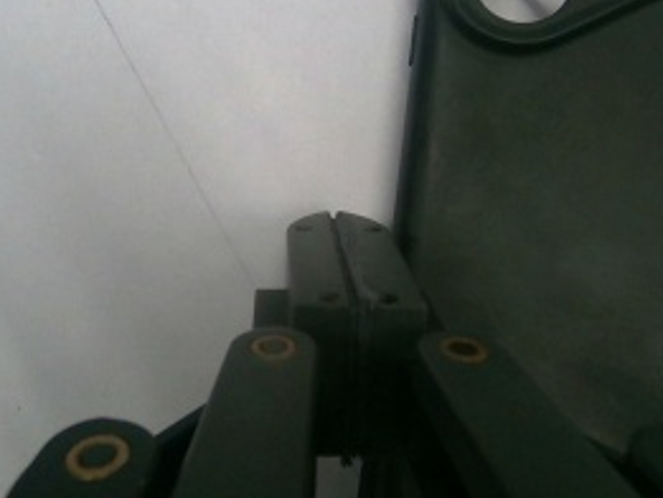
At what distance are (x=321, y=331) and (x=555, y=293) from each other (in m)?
0.040

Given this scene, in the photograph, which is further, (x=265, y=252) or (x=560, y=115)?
(x=265, y=252)

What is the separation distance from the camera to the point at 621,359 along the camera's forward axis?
90mm

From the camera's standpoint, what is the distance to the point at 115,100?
11.8 centimetres

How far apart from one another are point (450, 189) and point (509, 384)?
36mm

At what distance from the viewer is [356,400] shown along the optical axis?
7.7 cm

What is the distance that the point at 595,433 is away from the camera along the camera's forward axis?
8.9cm

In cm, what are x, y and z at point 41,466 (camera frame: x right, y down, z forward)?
(-2.8, 2.1, 5.2)

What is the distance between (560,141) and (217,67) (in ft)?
0.233

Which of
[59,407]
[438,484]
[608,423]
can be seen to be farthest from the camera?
[59,407]

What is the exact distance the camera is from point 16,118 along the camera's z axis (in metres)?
0.118

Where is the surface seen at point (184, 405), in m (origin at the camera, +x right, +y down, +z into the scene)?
(-0.030, 0.032, 0.110)

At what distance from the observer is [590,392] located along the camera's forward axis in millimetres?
90

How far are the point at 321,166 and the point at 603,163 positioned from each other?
0.168 ft

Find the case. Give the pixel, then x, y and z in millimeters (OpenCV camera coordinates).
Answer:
(623,222), at (46, -4, 91)

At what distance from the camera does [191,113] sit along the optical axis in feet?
0.385

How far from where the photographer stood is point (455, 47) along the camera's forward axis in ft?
0.348

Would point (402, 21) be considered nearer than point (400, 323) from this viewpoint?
No
